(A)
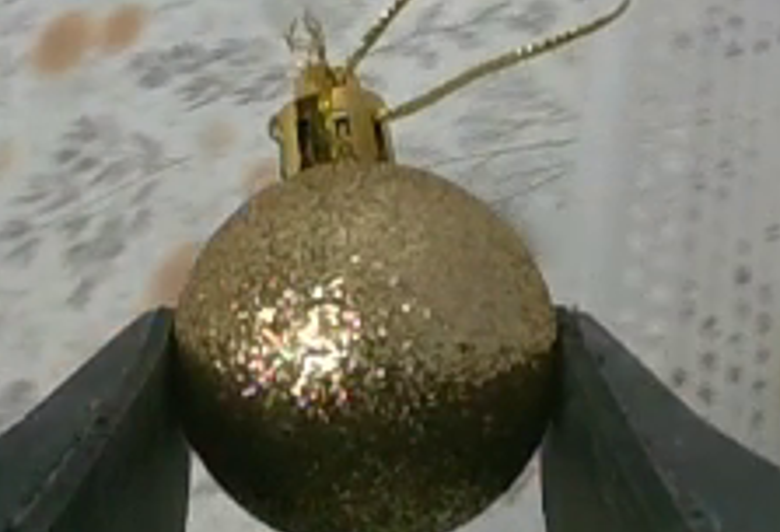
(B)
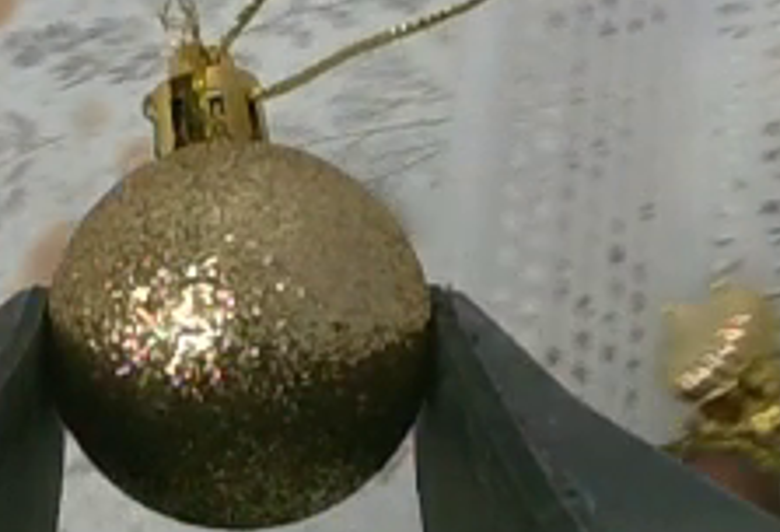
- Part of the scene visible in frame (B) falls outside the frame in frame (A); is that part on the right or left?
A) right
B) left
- A) right
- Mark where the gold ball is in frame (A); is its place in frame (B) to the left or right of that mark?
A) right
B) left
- B) left
